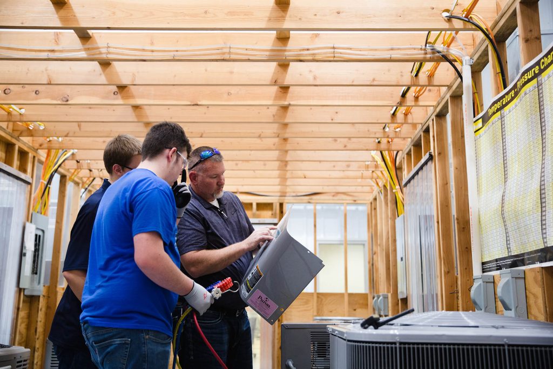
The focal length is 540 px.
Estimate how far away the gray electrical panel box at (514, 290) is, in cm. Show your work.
Edges: (509, 269), (513, 316)
Actual size ≈ 20.3 cm
Size in the image = √((513 − 509)² + (316 − 269)²) = 47 px
Distance from the camera = focal length × actual size ÷ size in the image = 540 × 20.3 ÷ 47 = 233.2 cm
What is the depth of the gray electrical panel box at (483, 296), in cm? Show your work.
Edges: (482, 274), (484, 312)
Actual size ≈ 17.1 cm
Size in the image = √((484 − 482)² + (312 − 274)²) = 38 px
Distance from the camera = focal length × actual size ÷ size in the image = 540 × 17.1 ÷ 38 = 243.0 cm
